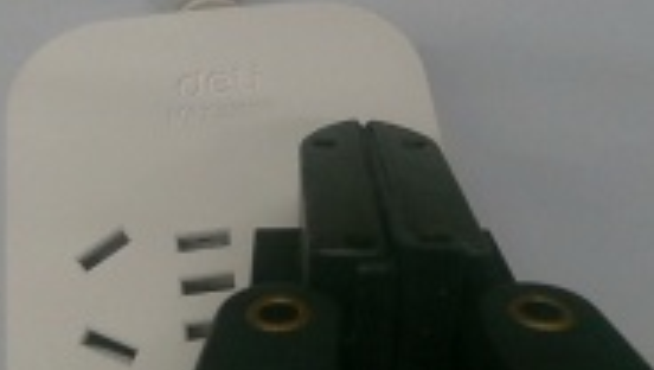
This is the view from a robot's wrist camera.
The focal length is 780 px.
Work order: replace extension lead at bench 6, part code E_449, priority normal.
Estimate the distance between the camera and the point at <396, 261>. Measure in inches. Use a full sentence.
The point at <396, 261> is at a depth of 3.0 inches.
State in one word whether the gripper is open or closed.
Closed
the white power strip located at <129, 154> or the point at <570, 325> nearer to camera
Use a full sentence.
Out of the white power strip located at <129, 154> and the point at <570, 325>, closest to the camera is the point at <570, 325>.
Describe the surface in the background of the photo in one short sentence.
The background is a plain, pale grey surface.
Of the point at <282, 147> and the point at <108, 12>, which is a longer way from the camera? Use a full sentence.
Of the point at <282, 147> and the point at <108, 12>, the one farther from the camera is the point at <108, 12>.
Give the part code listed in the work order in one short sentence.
The part code is E_449.
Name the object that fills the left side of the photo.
A white power strip
